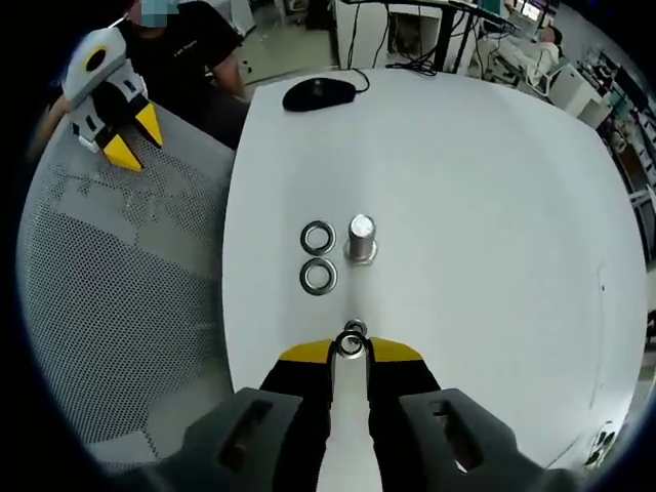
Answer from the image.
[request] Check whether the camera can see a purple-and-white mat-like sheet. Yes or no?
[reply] no
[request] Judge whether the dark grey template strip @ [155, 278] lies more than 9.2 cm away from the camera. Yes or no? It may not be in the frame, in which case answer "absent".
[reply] absent
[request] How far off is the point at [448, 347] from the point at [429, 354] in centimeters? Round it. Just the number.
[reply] 2
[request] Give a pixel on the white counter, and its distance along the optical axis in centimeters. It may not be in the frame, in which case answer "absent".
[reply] [492, 205], 21 cm
